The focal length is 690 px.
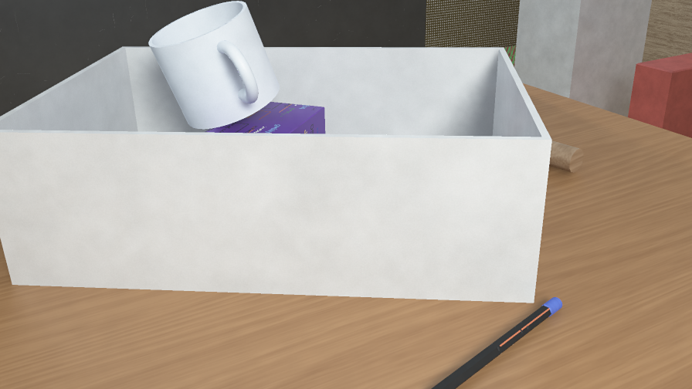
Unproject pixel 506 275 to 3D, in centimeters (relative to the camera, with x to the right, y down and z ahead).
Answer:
(10.9, 5.5, 47.1)

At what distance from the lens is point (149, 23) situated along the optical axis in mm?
960

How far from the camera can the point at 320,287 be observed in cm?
48.9

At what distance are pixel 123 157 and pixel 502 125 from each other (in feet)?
1.096

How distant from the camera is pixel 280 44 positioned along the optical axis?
1.067m

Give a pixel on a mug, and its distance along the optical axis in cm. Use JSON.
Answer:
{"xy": [212, 66], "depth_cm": 54.7}

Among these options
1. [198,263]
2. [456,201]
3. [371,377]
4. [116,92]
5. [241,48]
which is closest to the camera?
[371,377]

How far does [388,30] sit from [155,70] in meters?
0.545

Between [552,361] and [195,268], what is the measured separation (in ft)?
0.816

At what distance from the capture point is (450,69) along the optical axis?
67.3 cm

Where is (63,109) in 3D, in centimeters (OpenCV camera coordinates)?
(-23.4, -7.0, 57.3)

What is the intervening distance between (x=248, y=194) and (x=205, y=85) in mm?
135

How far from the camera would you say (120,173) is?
1.529 ft

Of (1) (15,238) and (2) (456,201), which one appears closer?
(2) (456,201)

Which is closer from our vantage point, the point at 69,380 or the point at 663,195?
the point at 69,380

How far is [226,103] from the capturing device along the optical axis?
56.4 cm

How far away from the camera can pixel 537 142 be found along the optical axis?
430 millimetres

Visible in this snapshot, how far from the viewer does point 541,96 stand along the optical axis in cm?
92.6
